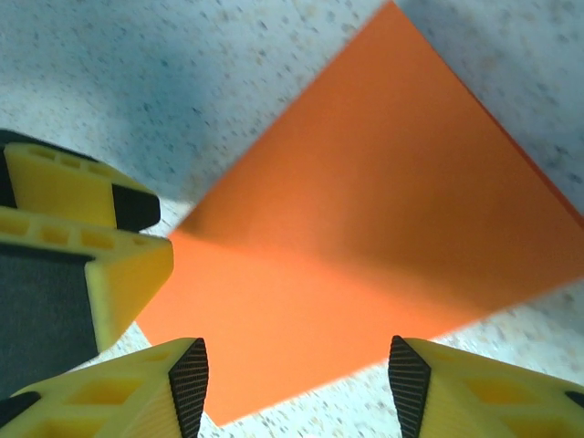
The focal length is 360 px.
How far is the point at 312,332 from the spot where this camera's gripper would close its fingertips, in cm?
5.3

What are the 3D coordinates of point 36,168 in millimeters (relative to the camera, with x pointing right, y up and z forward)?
(-101, 21, 139)

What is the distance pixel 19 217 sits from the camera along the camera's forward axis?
0.105m

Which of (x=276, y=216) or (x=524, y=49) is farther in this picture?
(x=276, y=216)

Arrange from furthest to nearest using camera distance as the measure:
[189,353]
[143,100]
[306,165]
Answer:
1. [143,100]
2. [306,165]
3. [189,353]

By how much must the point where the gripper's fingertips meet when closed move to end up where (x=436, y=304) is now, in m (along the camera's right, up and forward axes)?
(0.045, 0.008, 0.022)

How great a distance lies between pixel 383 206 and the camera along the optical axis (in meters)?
0.118

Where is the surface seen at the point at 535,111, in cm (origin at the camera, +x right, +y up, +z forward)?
(6.8, 3.1, 9.9)

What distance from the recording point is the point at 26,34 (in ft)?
0.849

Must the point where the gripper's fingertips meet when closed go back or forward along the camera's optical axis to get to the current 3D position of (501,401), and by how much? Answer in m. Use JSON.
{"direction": "back", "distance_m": 0.025}

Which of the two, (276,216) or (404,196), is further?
(276,216)

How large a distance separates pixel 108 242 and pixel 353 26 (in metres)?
0.112

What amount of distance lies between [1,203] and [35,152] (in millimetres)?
25

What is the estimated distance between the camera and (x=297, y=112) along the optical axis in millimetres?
129

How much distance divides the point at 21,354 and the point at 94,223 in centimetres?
6.9

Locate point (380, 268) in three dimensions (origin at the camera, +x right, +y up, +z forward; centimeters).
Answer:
(3.0, -1.6, 12.3)

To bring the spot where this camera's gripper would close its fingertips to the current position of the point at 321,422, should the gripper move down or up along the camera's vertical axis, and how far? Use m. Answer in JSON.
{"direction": "down", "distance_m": 0.053}

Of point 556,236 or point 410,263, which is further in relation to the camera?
point 410,263

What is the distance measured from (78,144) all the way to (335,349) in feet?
0.703

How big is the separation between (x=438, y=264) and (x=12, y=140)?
0.170 metres

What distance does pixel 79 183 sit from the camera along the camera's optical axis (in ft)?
0.488

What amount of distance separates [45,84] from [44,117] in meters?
0.023

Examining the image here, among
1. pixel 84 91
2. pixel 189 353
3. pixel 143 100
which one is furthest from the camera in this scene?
pixel 84 91

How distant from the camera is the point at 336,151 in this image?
12.3 cm

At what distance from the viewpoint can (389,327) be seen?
12.6 centimetres

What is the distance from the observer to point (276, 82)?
145 millimetres

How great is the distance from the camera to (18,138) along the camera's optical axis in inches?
5.84
